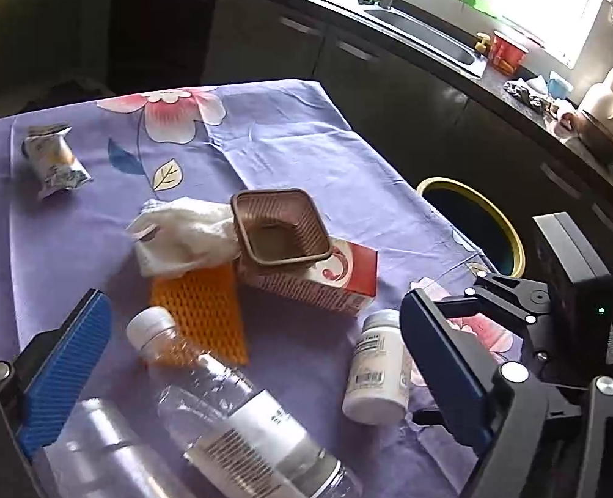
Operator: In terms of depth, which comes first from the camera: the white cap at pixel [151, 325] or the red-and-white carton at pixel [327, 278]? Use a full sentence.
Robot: For the white cap at pixel [151, 325] versus the red-and-white carton at pixel [327, 278], closer to the camera is the white cap.
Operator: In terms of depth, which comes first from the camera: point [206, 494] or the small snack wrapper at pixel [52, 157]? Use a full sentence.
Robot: For point [206, 494] versus the small snack wrapper at pixel [52, 157], closer to the camera is point [206, 494].
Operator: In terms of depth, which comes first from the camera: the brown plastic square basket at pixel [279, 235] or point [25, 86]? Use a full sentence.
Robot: For the brown plastic square basket at pixel [279, 235] versus point [25, 86], closer to the camera is the brown plastic square basket at pixel [279, 235].
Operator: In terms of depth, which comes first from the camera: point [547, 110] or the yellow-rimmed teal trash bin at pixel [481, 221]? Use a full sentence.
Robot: For point [547, 110] versus the yellow-rimmed teal trash bin at pixel [481, 221], closer to the camera is the yellow-rimmed teal trash bin at pixel [481, 221].
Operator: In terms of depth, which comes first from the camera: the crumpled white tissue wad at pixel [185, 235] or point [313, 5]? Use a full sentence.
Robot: For the crumpled white tissue wad at pixel [185, 235] versus point [313, 5], closer to the camera is the crumpled white tissue wad at pixel [185, 235].
